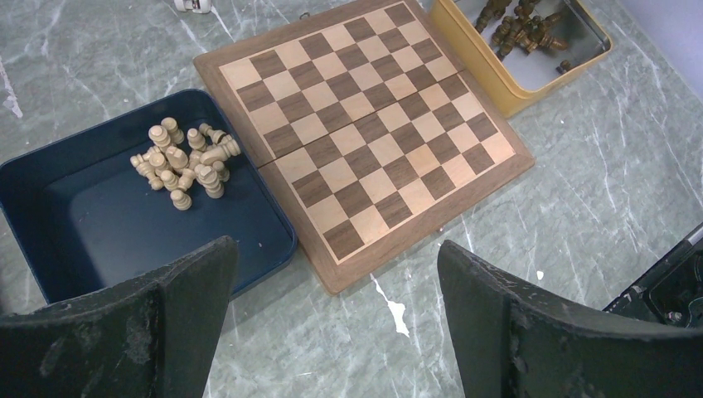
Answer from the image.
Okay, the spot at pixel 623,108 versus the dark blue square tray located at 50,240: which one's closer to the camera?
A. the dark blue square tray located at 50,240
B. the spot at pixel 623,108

A.

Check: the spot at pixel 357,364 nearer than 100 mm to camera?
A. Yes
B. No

B.

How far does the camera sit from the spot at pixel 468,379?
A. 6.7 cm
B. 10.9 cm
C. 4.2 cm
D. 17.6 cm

B.

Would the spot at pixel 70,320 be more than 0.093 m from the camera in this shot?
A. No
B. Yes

A.

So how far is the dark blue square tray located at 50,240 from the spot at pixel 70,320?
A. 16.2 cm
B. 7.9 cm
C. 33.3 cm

C.

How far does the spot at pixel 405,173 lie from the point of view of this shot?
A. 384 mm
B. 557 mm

A.

